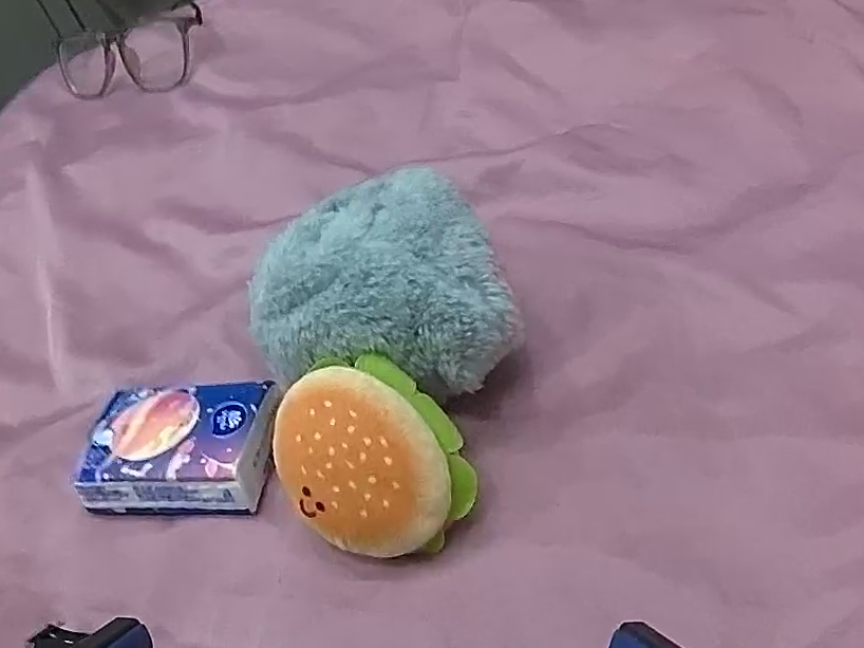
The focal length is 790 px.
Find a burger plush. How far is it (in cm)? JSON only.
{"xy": [368, 470], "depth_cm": 21.7}
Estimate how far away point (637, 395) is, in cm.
23.6
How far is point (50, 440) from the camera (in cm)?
32.1
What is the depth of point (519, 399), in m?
0.251
